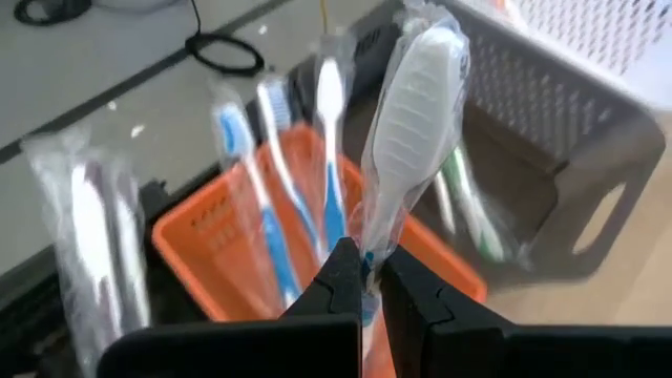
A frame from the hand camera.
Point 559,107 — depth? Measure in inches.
9.5 in.
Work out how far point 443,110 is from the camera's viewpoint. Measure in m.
0.076 m.
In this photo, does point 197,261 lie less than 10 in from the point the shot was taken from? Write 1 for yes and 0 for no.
1
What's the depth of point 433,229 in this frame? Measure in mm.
240 mm.
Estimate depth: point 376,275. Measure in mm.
89 mm.
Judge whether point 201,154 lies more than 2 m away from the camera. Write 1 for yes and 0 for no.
0
